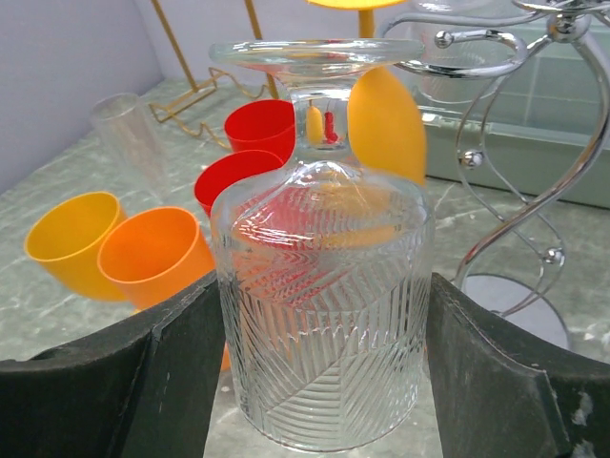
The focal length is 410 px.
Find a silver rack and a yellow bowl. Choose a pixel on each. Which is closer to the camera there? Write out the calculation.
Silver rack: pixel (569, 26), depth ≈ 20.1 cm
Yellow bowl: pixel (67, 236), depth ≈ 39.6 cm
Comparison: 20.1 < 39.6
Answer: silver rack
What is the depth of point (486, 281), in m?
0.447
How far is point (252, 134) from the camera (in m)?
0.487
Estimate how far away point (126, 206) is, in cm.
64.6
